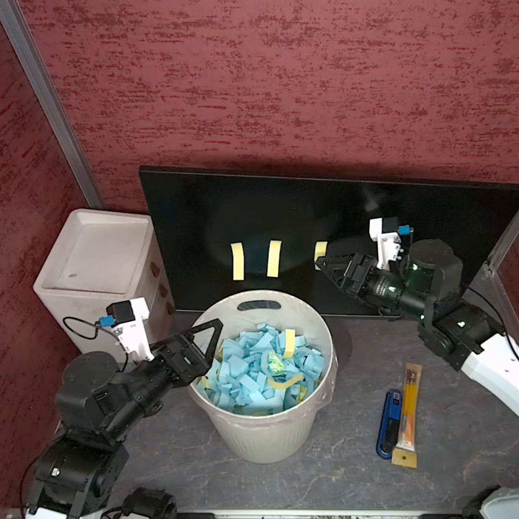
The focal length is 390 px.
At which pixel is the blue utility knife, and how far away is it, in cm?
(388, 432), 86.1 cm
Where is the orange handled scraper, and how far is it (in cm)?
(405, 455), 84.5 cm
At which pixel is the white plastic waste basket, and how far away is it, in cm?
(267, 383), 71.3 cm
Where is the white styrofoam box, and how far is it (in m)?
(100, 260), 0.891 m
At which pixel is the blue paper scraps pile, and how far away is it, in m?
(268, 369), 0.738 m
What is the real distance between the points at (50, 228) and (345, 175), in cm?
73.4
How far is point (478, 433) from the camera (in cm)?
89.1
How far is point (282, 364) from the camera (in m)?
0.75
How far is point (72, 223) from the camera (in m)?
0.94
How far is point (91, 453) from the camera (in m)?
0.44
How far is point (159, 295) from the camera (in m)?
0.97
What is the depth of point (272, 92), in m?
0.87
